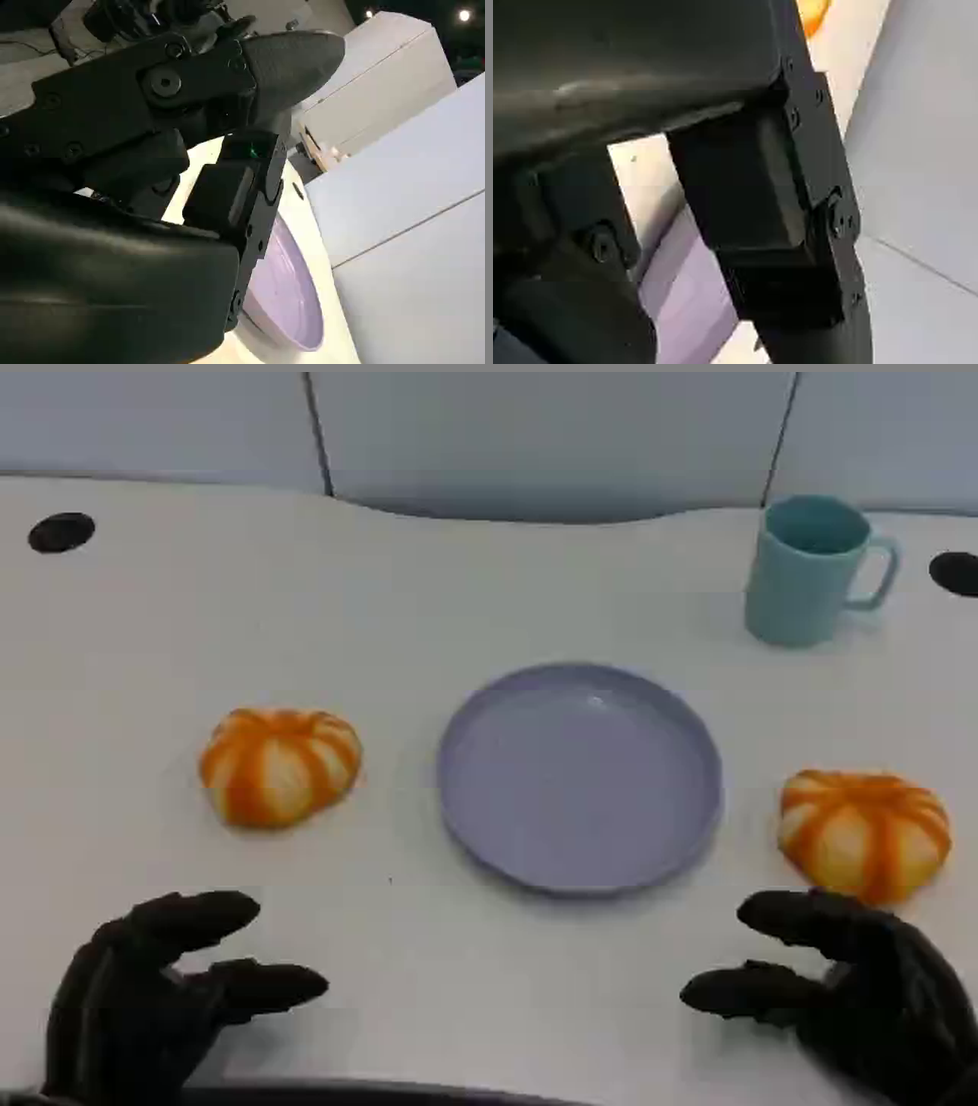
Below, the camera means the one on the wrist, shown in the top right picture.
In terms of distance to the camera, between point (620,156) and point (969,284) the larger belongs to point (969,284).
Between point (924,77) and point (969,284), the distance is 25.5cm.
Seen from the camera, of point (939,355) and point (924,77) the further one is point (939,355).
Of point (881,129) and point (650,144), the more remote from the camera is point (881,129).
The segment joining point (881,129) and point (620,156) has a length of 46.1cm.
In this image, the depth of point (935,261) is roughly 69.7cm.
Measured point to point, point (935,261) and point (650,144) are 50.7cm apart.
